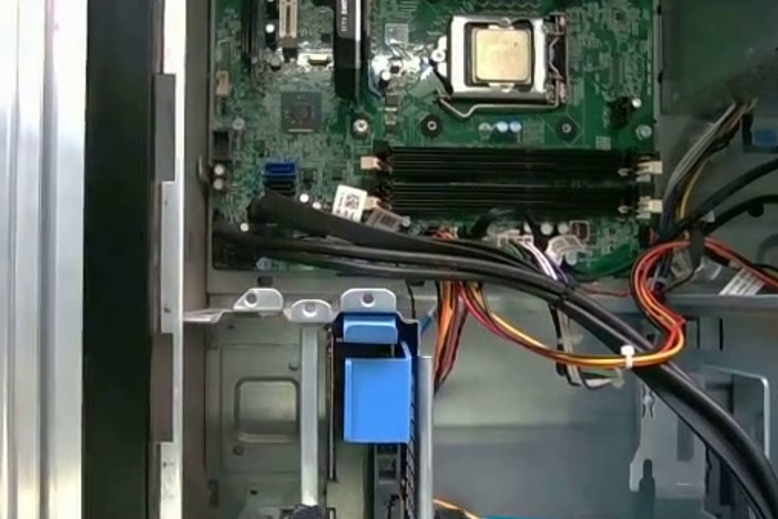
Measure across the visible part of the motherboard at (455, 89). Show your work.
Physical size ≈ 24.3 cm
Opposite edges: (213, 84), (653, 94)
Apparent size = sqrt((653 - 213)^2 + (94 - 84)^2) = 440 px
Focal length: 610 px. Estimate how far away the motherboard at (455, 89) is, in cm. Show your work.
Depth = focal length * physical size / apparent size = 610 * 24.3 / 440 = 33.7 cm
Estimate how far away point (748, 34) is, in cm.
27.2
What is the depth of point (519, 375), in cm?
34.7
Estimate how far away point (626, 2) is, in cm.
33.5
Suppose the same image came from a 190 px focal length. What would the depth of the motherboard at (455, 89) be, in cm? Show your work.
Depth = focal length * physical size / apparent size = 190 * 24.3 / 440 = 10.5 cm
